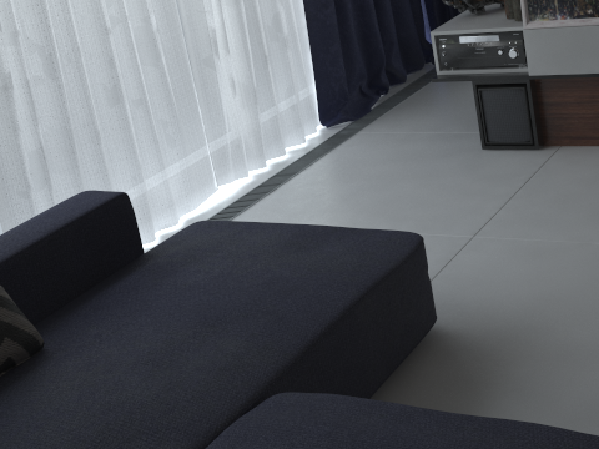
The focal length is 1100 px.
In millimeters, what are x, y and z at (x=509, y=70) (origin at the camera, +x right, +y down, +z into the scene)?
(851, -622, 4407)

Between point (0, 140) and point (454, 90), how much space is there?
260 cm

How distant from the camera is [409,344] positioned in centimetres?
299

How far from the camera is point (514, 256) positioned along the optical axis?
11.6ft

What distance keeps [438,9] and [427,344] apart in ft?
10.9

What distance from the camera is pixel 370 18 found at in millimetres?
5507

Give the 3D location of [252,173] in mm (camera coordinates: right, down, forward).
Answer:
(-205, -223, 4850)

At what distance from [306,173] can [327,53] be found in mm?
822

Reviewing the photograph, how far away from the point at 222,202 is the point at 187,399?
222 centimetres

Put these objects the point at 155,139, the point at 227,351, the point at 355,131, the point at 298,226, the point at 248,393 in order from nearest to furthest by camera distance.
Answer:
the point at 248,393, the point at 227,351, the point at 298,226, the point at 155,139, the point at 355,131

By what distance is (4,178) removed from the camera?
3676 millimetres

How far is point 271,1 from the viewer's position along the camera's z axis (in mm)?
4859

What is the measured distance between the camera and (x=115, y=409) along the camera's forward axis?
238 cm

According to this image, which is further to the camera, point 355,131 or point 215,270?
point 355,131

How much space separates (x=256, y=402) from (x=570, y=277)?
130cm

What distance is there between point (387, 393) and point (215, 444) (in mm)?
761

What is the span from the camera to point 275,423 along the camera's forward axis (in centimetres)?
228

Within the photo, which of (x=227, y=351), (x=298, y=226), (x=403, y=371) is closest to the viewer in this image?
(x=227, y=351)

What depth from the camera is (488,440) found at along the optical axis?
81.6 inches

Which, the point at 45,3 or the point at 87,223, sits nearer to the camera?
the point at 87,223

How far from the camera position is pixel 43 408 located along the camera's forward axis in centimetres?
245

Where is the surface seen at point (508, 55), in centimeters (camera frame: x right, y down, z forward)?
(84, -68, 439)

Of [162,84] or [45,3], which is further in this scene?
[162,84]
